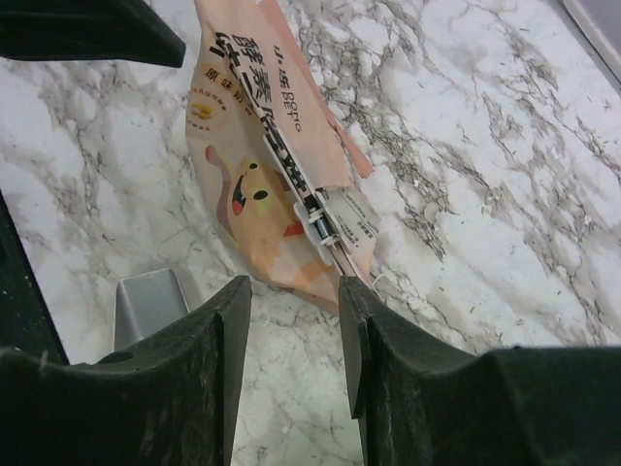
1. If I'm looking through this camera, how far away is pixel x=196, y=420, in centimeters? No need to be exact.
7 centimeters.
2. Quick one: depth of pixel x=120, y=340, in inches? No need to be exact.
13 inches.
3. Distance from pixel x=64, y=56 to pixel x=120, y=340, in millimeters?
246 millimeters.
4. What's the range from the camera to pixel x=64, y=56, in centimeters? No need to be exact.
17 centimeters.
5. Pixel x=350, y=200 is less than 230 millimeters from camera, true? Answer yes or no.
No.
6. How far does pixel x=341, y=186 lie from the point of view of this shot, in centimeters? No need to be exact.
32 centimeters.
